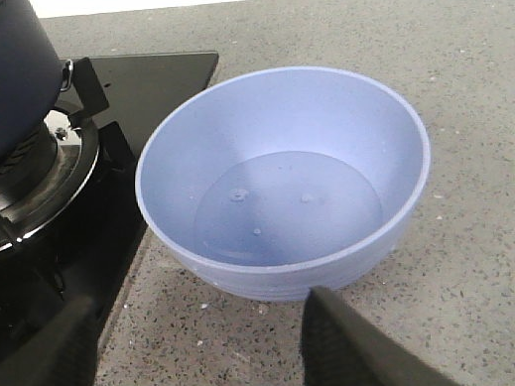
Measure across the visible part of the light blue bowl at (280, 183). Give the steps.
Real size ≈ 13.9 cm
Edge pixels: (151, 227), (426, 136)
Size in pixels = sqrt((426 - 151)^2 + (227 - 136)^2) = 290 px
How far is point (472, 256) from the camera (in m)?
0.267
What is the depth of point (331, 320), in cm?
9.5
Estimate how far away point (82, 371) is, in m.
0.099
